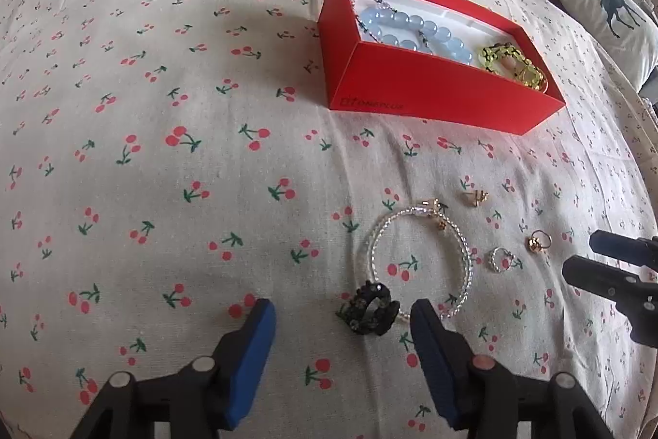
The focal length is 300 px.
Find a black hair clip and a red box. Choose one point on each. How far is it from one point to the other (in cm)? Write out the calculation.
Black hair clip: pixel (365, 321), depth ≈ 12.0 cm
Red box: pixel (368, 77), depth ≈ 14.3 cm
Difference across the image ≈ 12.0 cm
Depth difference = 14.3 - 12.0 = 2.3 cm
Total distance = √(difference across the image² + depth difference²) = √(12.0² + 2.3²) = 12.2 cm
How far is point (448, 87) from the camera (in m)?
0.155
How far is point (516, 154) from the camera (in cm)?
19.9
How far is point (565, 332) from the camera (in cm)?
15.3
